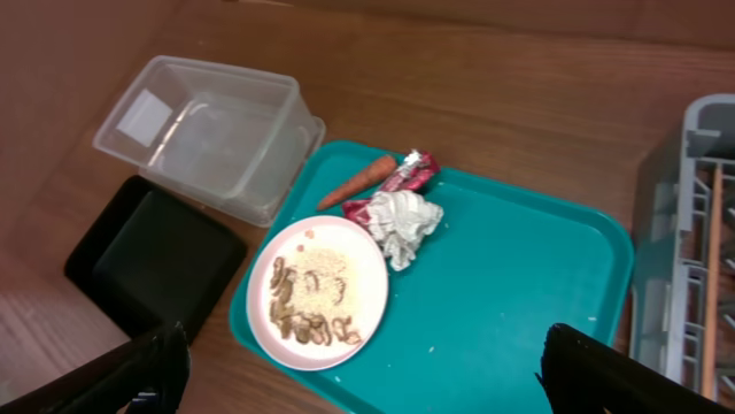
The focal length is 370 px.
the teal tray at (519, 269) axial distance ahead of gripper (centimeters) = 27.4
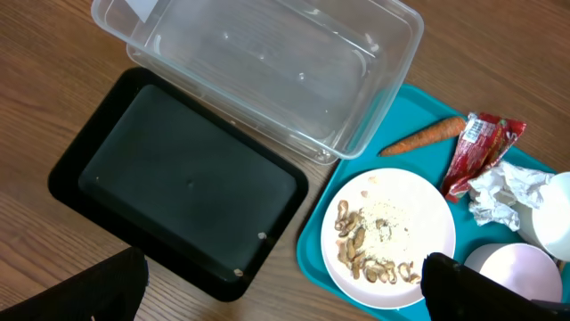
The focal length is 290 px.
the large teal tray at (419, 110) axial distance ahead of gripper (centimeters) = 33.8
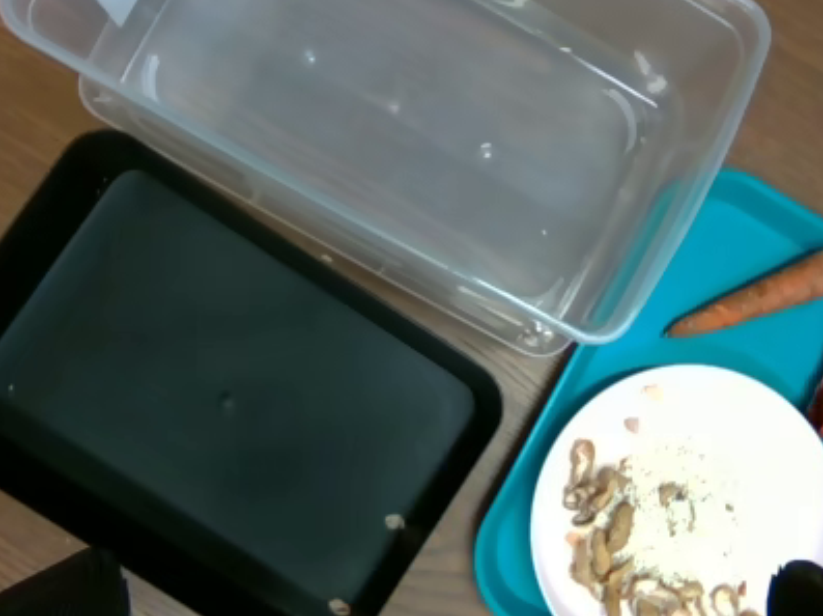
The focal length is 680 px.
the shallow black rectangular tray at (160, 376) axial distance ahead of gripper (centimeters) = 26.3
